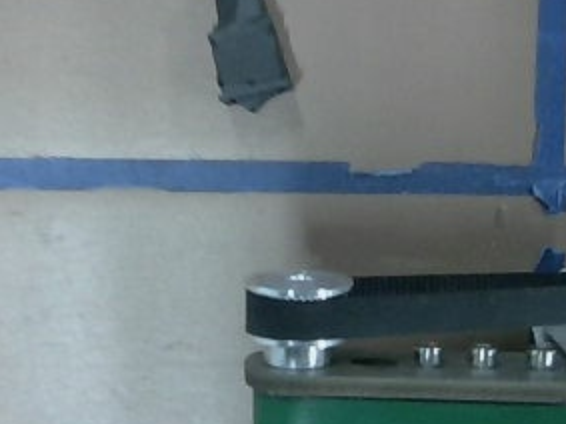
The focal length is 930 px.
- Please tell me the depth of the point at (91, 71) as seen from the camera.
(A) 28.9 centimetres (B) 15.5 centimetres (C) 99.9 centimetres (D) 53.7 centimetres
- A
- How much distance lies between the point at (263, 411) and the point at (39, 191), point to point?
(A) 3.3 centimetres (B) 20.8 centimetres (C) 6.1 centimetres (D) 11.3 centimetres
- D
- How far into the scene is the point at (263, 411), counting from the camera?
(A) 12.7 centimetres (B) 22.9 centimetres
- B
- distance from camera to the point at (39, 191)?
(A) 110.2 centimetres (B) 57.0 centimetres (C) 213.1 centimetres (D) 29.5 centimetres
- D
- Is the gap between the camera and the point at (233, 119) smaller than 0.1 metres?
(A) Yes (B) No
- B
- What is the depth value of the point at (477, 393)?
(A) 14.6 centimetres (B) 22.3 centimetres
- B
